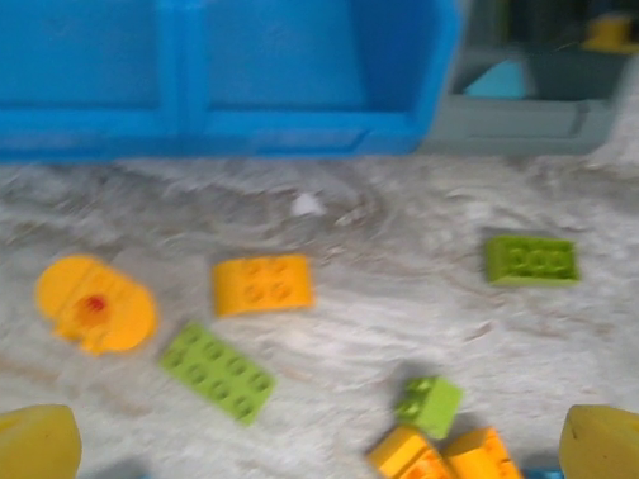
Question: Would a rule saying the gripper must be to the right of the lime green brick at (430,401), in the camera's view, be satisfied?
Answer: no

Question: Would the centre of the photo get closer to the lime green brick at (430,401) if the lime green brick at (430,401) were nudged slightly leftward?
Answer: yes

